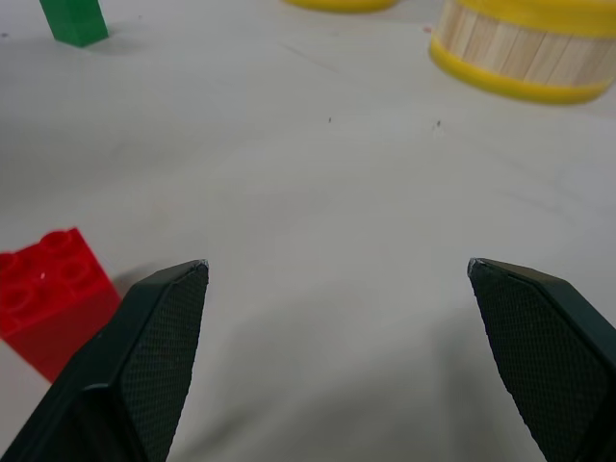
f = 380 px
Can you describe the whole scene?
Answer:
Two dark, textured gripper fingers reach in from the bottom corners over a pale, slightly marked surface. A red studded block sits at the left beside one finger, and a green block is at the top left. At the top right is part of a round object with yellow bands and a light wood-like side, and part of another yellow object shows at the top edge.
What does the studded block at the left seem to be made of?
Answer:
It seems to be made of shiny plastic.
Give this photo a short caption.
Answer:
Gripper above a table with toy blocks
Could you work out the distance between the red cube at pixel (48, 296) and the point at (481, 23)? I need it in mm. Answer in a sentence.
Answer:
The direct distance between the red cube at pixel (48, 296) and the point at (481, 23) works out to 342 mm.
